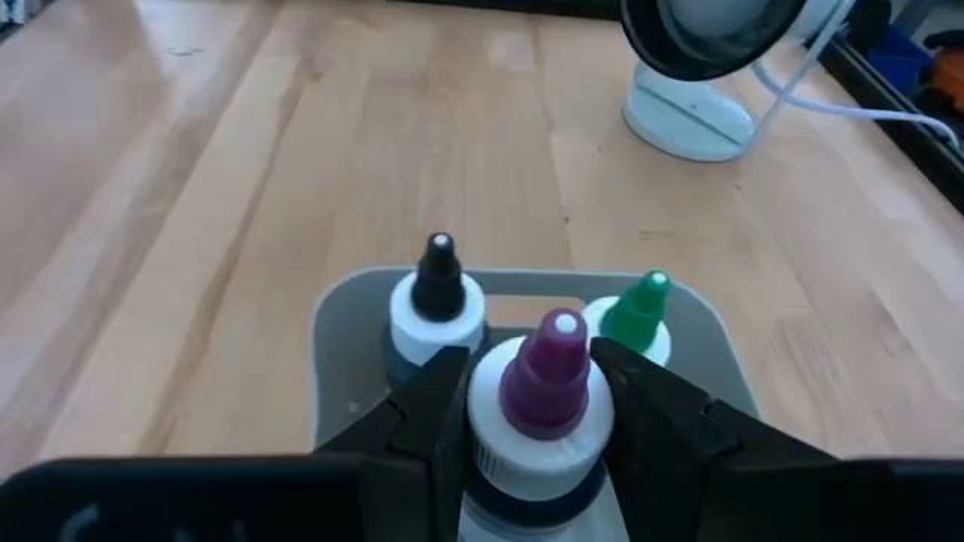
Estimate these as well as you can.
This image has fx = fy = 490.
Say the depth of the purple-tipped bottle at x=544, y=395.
7.5 centimeters

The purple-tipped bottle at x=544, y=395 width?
1.3 centimeters

